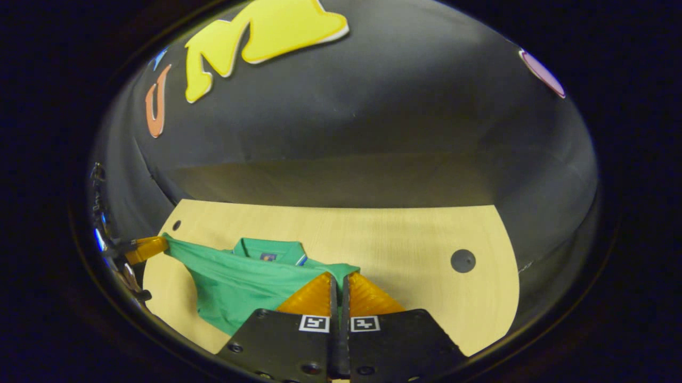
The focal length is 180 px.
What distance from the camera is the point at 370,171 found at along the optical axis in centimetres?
25.5

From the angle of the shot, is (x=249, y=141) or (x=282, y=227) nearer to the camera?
(x=249, y=141)

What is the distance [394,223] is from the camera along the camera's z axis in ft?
1.079

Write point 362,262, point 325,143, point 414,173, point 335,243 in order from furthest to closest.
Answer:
point 335,243 → point 362,262 → point 414,173 → point 325,143

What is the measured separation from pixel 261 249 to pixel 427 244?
0.333 m

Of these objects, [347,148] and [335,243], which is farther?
[335,243]

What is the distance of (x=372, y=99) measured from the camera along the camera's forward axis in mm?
154

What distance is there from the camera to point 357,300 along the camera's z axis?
8.7cm

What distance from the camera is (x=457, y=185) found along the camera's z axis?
0.254 m

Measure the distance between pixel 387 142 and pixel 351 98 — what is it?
79 millimetres

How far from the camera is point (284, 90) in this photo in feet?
0.514

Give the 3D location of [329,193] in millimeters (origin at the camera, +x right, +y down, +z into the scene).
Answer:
(-25, -6, 326)

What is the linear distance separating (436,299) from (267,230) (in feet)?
1.234

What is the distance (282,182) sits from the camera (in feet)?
1.019

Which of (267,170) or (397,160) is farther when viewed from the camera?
(267,170)

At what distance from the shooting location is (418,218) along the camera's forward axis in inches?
12.90

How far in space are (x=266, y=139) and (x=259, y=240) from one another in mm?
244

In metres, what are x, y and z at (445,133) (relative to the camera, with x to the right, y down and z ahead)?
(0.129, -0.089, 0.171)

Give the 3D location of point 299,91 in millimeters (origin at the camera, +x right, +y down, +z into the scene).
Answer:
(-49, -137, 157)

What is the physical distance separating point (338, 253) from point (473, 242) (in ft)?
0.906

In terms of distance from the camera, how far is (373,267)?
266 millimetres

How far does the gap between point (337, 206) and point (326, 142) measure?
18.7 centimetres

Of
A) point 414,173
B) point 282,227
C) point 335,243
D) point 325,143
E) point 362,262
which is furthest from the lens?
point 282,227
